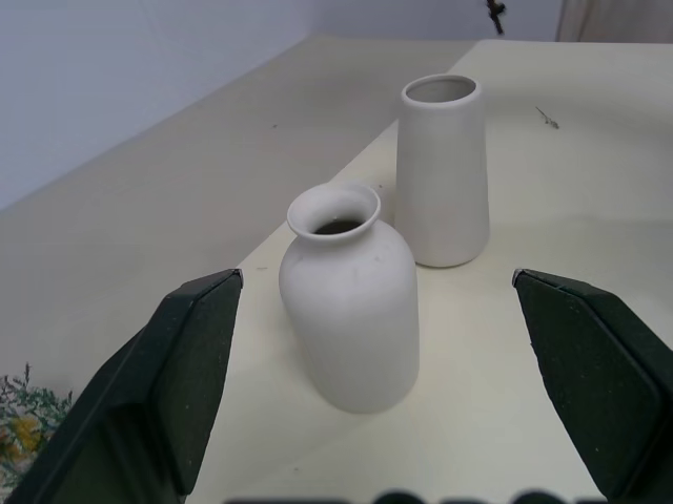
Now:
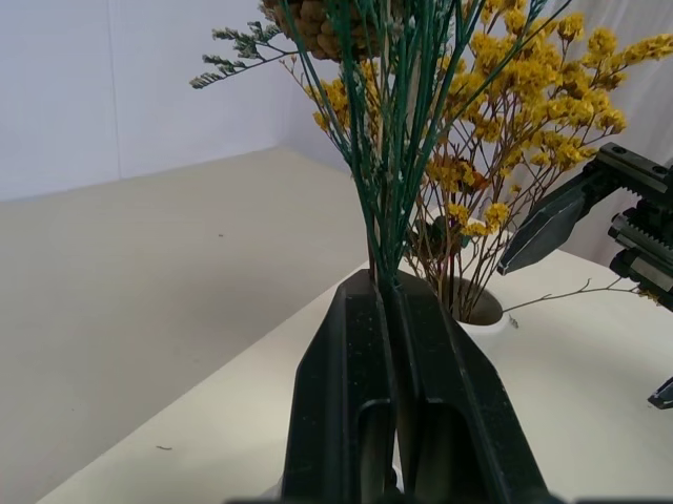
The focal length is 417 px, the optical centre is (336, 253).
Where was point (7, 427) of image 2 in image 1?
[158, 279]
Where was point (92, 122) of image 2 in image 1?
[145, 60]
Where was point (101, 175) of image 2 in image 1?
[169, 105]
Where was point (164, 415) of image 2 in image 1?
[254, 253]
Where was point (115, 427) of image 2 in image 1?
[222, 266]
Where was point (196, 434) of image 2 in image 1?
[278, 260]
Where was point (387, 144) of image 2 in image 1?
moved
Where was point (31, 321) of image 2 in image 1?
[152, 218]
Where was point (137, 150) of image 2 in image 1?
[189, 74]
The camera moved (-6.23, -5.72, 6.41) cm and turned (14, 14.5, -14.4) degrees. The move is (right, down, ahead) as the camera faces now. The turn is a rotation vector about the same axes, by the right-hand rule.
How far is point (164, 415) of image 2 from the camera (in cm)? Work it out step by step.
In image 1: (254, 253)
Lens distortion: small
Without the rotation = (254, 253) rotated by (-14, -14.5, 14.4) degrees = (122, 323)
Parallax in y = 323 - 415 = -92 px
Pixels from centre = 323 - 253 = 70 px
Depth = (focal length * move down - pixels from centre * move ahead) / parallax = (417 * (-5.72) - 70 * 6.41) / (-92) = (-2385.24 - 448.7) / (-92) = -2833.94 / (-92) = 30.8 cm
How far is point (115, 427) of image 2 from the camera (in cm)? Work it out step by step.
In image 1: (222, 266)
Lens distortion: small
Without the rotation = (222, 266) rotated by (-14, -14.5, 14.4) degrees = (79, 329)
Parallax in y = 329 - 427 = -98 px
Pixels from centre = 329 - 253 = 76 px
Depth = (focal length * move down - pixels from centre * move ahead) / parallax = (417 * (-5.72) - 76 * 6.41) / (-98) = (-2385.24 - 487.16) / (-98) = -2872.4 / (-98) = 29.3 cm
